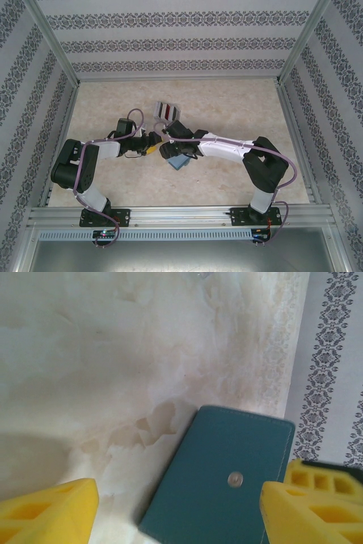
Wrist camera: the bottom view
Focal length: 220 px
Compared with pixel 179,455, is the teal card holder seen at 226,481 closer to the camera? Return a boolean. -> True
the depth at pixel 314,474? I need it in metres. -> Somewhere near 0.138 m.
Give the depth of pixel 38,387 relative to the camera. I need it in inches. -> About 3.3 in.
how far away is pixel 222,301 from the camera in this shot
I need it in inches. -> Looks like 7.6 in.
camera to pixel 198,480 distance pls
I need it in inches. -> Estimated at 5.8 in.
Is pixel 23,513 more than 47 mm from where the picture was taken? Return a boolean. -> True
